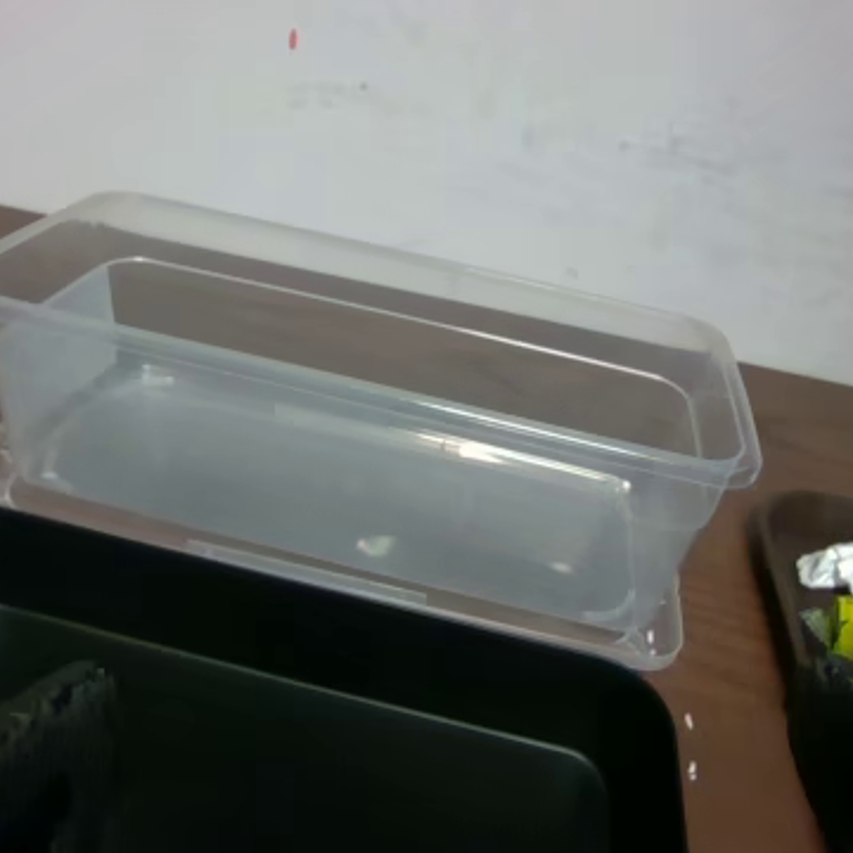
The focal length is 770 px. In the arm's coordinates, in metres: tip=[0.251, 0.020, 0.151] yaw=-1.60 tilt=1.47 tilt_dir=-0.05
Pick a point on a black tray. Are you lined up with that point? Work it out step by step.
Black tray: at (283, 714)
Where the gripper would land if it went straight down: below the image
Error right in the image ≈ -0.028 m
Error up in the image ≈ 0.116 m
Image right, in the arm's axes = (cos(yaw), sin(yaw)) = (cos(-1.60), sin(-1.60)) = (-0.029, -1.000)
Image up, in the arm's axes = (-sin(yaw), cos(yaw)) = (1.000, -0.029)
Move = error right × image right + error up × image up = -0.028 × (-0.029, -1.000) + 0.116 × (1.000, -0.029) = (0.117, 0.025) m
Target = tip + move = (0.251, 0.020) + (0.117, 0.025) = (0.368, 0.045) m
Distance to move = √(0.117² + 0.025²) = 0.120 m
Lined up (within 0.02 m)? 0.120 ≥ 0.02, so no
